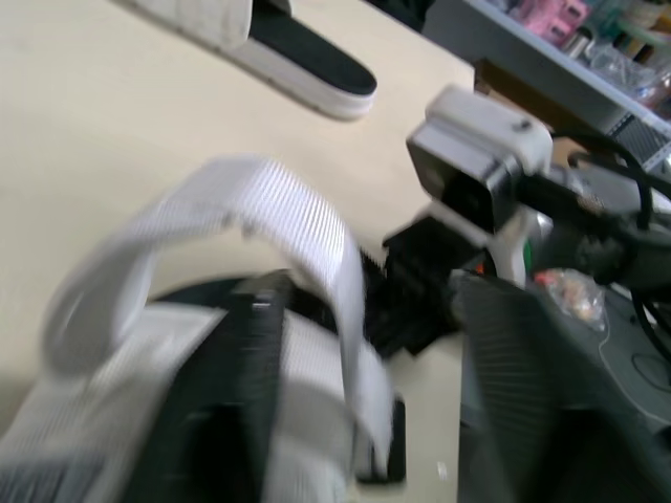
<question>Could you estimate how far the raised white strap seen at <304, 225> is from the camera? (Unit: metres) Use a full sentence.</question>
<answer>The range from the camera to the raised white strap seen at <304, 225> is 0.083 m.</answer>
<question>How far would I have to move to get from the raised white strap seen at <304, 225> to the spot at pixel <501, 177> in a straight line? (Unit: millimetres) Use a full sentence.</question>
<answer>A straight line from the raised white strap seen at <304, 225> to the spot at pixel <501, 177> would be 79 mm long.</answer>
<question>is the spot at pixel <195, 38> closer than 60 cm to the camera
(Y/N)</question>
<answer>Y</answer>
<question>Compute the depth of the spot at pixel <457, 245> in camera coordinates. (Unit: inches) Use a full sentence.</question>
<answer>Relative to the camera, the spot at pixel <457, 245> sits at a depth of 6.8 in.</answer>
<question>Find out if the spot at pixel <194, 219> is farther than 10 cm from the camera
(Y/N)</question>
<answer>N</answer>
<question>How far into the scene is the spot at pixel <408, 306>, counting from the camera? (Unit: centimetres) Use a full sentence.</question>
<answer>From where the picture was taken, the spot at pixel <408, 306> is about 17.8 cm away.</answer>
